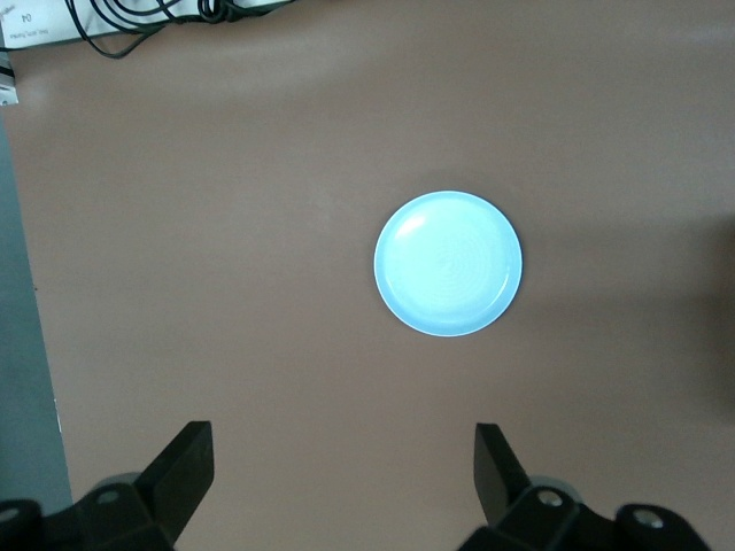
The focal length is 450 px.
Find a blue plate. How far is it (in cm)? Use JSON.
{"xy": [448, 251], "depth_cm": 57.6}
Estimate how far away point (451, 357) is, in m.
0.60
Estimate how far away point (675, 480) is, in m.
0.56
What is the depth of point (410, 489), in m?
0.64
